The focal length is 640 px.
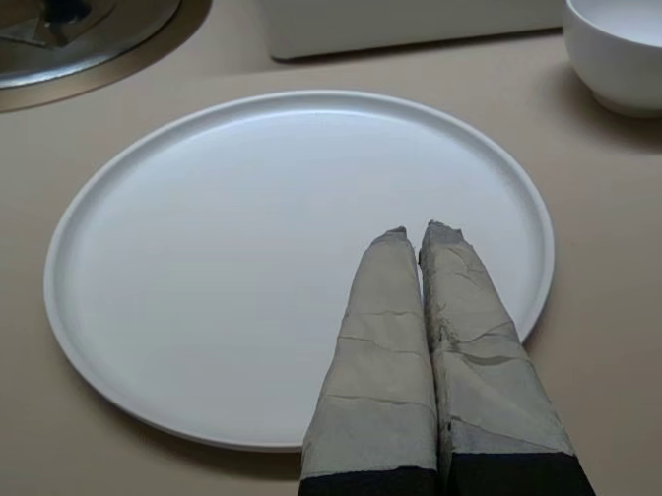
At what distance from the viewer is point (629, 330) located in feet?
0.93

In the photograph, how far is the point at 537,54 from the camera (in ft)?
1.53

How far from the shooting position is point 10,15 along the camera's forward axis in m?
0.54

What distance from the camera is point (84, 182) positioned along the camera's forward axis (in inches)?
15.19

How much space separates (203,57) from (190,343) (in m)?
0.27

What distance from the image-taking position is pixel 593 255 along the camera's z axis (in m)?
0.32

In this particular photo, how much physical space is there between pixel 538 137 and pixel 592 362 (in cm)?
17.0

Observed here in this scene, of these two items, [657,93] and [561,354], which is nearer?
[561,354]

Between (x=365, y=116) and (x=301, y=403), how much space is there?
20.7 cm

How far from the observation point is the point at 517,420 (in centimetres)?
8.8

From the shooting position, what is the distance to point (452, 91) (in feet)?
1.43

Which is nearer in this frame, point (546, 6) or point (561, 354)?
point (561, 354)

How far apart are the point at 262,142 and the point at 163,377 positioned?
17.1 centimetres

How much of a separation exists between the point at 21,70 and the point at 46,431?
0.31 m

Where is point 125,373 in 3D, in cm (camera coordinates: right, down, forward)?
(-8.7, 5.4, 27.5)

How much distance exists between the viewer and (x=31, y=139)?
422 millimetres

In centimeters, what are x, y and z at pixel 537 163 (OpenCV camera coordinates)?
(12.2, -4.9, 37.5)

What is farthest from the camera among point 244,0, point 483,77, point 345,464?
point 244,0

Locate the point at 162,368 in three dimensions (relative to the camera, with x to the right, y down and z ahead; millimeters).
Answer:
(-72, 52, 277)

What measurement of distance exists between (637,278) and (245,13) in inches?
14.87

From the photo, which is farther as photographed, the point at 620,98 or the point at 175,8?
the point at 175,8

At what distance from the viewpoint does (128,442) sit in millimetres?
259

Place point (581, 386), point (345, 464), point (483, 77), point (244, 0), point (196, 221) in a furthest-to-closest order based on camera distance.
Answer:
point (244, 0) > point (483, 77) > point (196, 221) > point (581, 386) > point (345, 464)
